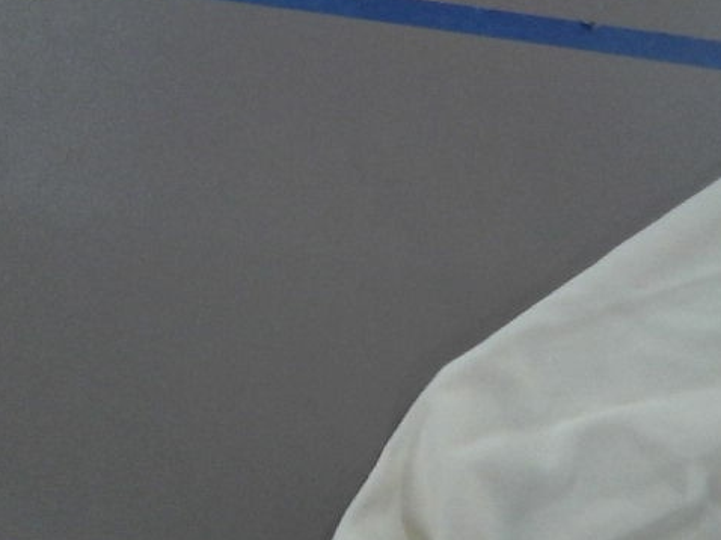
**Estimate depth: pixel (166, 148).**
20.5 centimeters.

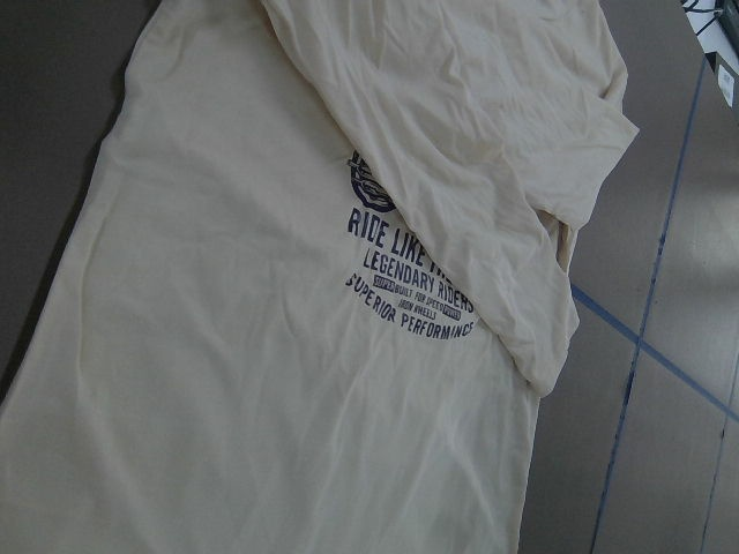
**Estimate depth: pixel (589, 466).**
56.2 centimeters.

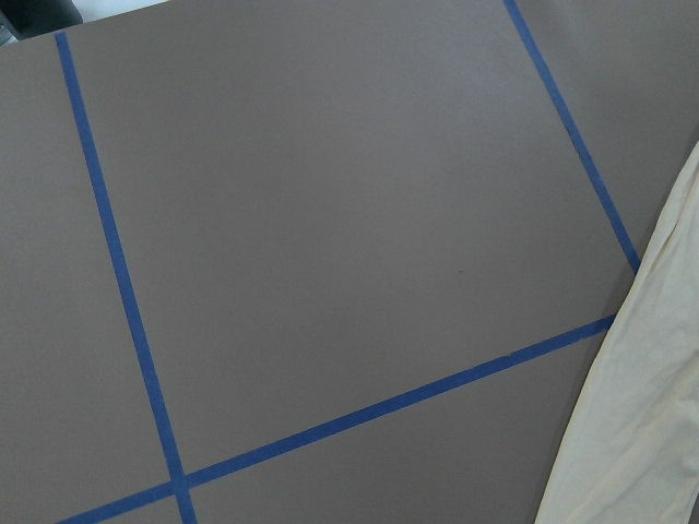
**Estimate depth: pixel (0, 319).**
39.1 centimeters.

